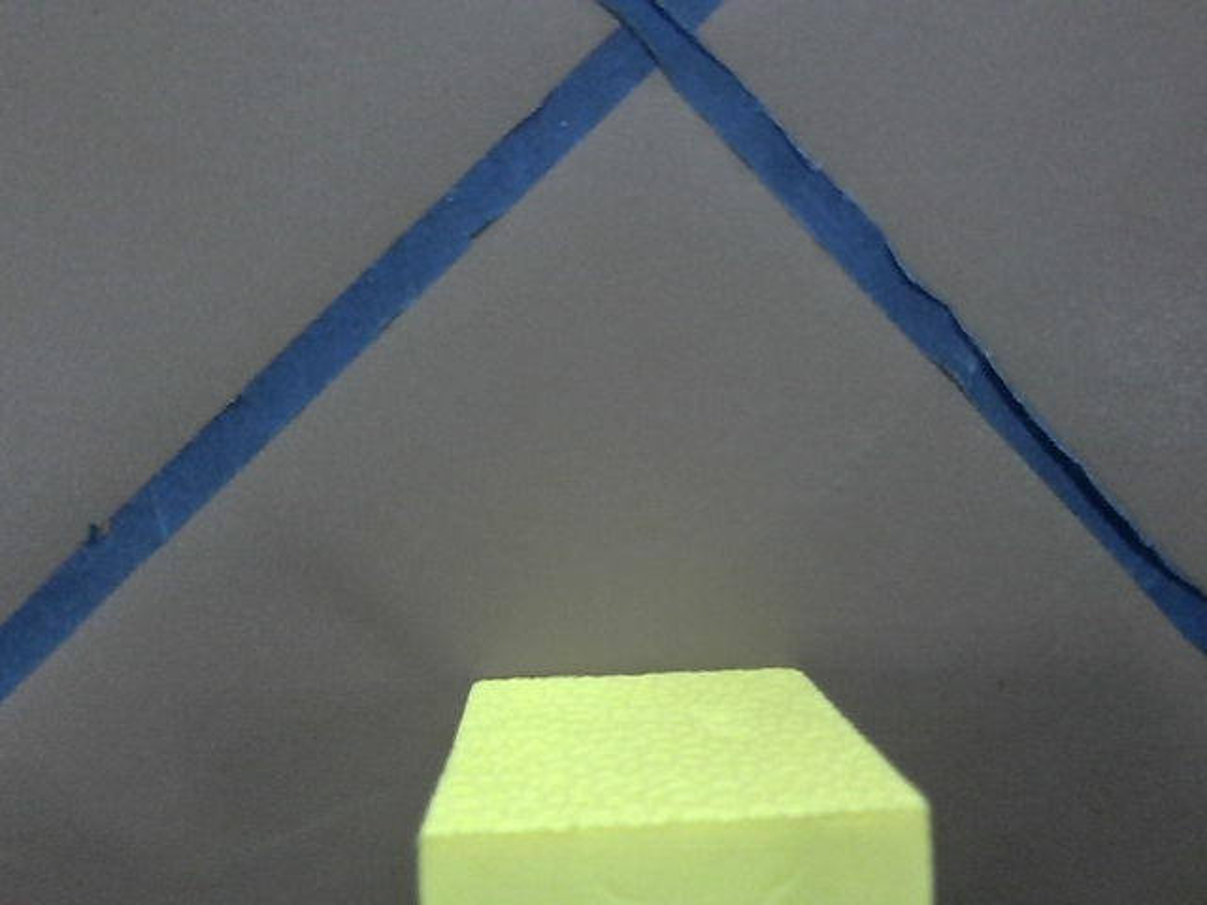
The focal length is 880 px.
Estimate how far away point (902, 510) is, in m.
0.159
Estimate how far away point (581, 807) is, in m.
0.099
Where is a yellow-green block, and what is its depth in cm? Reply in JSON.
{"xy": [672, 787], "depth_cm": 10.4}
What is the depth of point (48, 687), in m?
0.155
